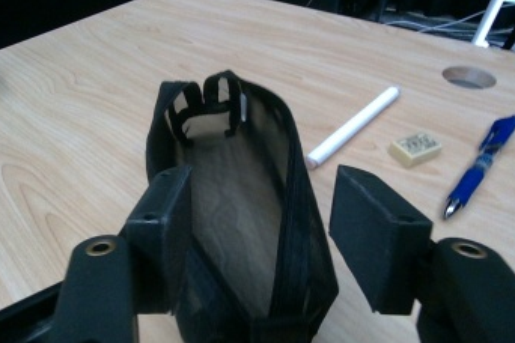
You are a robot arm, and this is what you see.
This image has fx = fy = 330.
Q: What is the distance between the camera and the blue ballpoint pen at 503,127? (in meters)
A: about 0.273 meters
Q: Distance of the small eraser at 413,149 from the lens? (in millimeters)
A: about 257 millimeters
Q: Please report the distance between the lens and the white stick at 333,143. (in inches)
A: about 10.7 inches
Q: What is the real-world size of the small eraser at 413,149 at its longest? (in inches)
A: about 1.4 inches
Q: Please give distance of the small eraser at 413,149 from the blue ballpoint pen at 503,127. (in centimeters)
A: about 9.0 centimeters
